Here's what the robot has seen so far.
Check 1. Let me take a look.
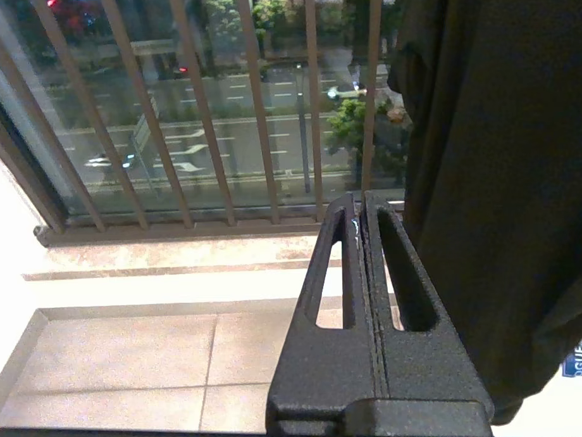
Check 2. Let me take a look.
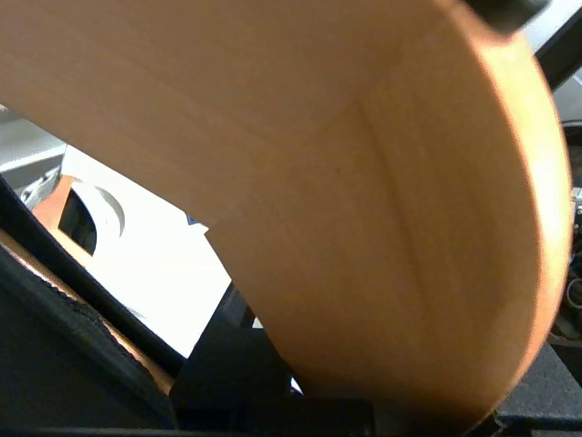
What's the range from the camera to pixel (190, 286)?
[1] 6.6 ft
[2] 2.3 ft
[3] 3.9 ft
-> 2
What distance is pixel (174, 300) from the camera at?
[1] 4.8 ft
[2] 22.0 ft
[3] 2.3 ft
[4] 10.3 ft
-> 3
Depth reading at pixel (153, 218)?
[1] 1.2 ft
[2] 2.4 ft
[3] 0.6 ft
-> 2
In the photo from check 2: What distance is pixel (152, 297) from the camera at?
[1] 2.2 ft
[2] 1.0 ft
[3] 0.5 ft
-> 1
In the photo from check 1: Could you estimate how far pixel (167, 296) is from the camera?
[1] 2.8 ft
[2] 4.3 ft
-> 2
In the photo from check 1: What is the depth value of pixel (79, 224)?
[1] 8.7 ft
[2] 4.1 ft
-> 2
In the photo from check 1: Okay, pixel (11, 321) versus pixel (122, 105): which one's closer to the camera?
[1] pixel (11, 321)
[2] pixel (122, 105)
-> 2
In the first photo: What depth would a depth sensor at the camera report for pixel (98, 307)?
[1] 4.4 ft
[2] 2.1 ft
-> 1
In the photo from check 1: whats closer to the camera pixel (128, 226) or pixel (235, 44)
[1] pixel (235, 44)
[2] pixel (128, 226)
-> 1
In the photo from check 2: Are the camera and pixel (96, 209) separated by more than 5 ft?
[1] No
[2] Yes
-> 1
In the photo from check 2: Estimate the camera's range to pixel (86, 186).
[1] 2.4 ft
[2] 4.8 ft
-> 1
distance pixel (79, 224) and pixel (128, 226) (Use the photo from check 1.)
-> 0.5 ft
